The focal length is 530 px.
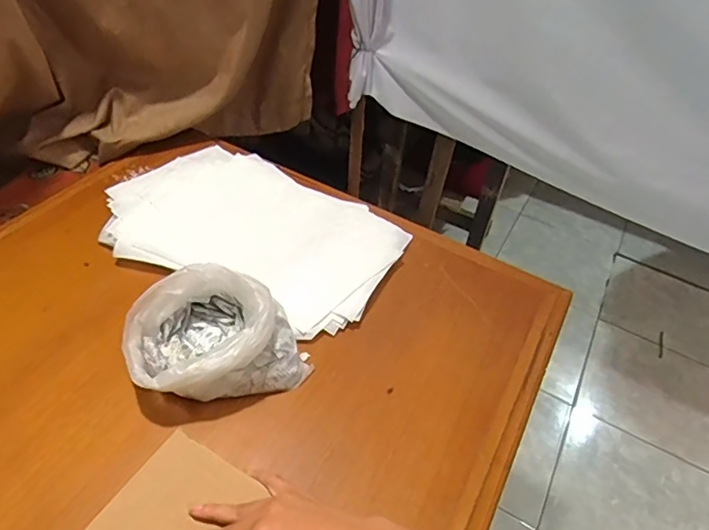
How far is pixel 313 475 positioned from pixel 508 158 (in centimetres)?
83.9

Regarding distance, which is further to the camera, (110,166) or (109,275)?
(110,166)

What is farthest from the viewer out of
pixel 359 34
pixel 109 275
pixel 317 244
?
pixel 359 34

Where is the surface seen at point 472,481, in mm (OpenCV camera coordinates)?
(130, 240, 581)

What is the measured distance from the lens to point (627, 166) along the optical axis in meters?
1.047

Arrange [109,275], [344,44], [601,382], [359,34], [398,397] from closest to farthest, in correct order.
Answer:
[398,397] < [109,275] < [359,34] < [344,44] < [601,382]

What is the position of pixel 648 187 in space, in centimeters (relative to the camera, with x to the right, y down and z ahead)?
(57.6, -15.2, 102.4)

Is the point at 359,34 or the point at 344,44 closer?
the point at 359,34

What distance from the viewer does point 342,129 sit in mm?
2005

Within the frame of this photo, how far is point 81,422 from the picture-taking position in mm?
592

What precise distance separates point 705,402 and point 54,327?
70.43 inches

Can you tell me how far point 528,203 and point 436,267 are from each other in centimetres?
160.9

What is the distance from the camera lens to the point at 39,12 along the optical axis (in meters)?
0.798

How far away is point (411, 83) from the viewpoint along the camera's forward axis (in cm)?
116.9

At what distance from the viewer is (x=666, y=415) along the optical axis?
158.1 cm

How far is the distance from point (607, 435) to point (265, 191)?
124.8 centimetres

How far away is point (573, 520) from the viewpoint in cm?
132.3

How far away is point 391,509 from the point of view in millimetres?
550

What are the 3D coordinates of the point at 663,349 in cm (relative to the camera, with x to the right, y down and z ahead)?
(105.6, 28.7, 178.8)

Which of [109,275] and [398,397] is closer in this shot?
[398,397]

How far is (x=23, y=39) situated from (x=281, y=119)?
0.543 metres

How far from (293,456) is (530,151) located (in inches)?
31.82

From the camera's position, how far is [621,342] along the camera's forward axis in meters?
1.793
